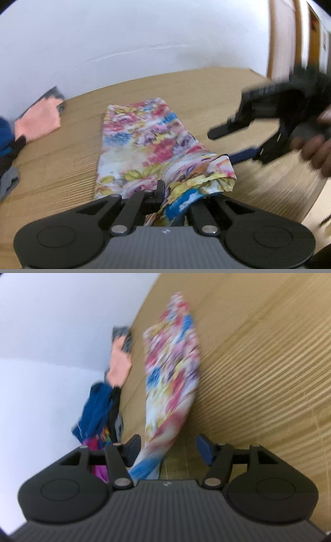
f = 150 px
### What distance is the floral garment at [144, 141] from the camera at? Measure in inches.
13

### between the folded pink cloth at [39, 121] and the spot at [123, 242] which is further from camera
folded pink cloth at [39, 121]

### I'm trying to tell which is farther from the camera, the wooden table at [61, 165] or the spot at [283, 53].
spot at [283, 53]

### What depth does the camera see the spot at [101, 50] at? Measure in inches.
23

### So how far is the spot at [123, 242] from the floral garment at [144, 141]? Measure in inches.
11

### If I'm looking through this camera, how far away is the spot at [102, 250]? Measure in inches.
2

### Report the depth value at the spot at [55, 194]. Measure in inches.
10

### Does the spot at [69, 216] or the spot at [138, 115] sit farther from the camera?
spot at [138, 115]

